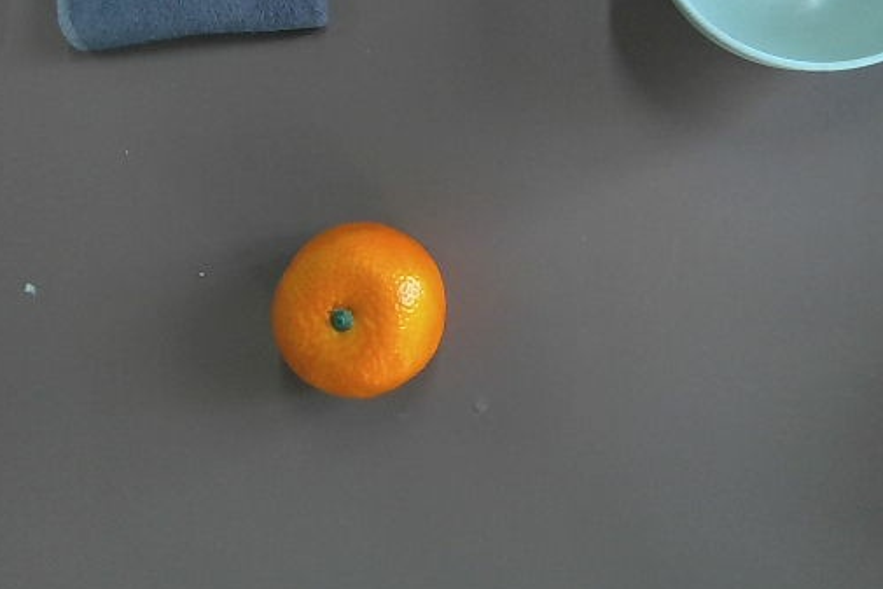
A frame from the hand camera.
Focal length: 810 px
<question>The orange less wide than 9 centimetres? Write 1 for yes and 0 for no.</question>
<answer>1</answer>
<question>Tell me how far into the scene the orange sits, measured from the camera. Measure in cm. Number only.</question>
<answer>31.7</answer>
